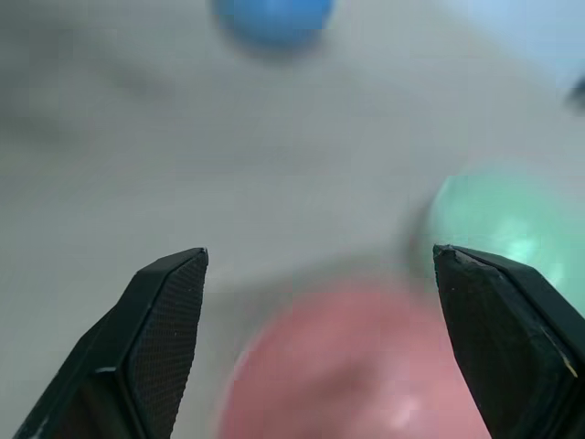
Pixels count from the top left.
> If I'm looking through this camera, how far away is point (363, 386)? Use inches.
Roughly 7.6in.
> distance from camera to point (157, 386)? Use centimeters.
Roughly 6.7cm.
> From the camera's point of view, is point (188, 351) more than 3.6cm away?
Yes.
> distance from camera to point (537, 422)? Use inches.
Roughly 2.4in.
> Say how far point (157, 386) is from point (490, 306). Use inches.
Roughly 2.6in.
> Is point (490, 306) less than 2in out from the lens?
No.
